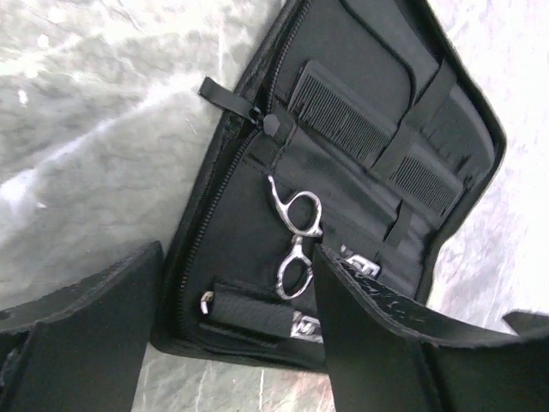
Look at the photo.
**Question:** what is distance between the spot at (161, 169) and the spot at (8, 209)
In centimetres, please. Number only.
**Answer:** 5.5

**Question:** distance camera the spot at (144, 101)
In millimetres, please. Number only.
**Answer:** 140

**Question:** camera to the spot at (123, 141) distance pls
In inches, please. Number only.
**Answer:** 5.4

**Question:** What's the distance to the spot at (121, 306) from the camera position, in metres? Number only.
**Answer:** 0.101

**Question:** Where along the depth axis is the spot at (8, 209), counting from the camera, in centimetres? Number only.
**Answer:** 11.3

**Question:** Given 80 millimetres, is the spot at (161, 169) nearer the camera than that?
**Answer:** no

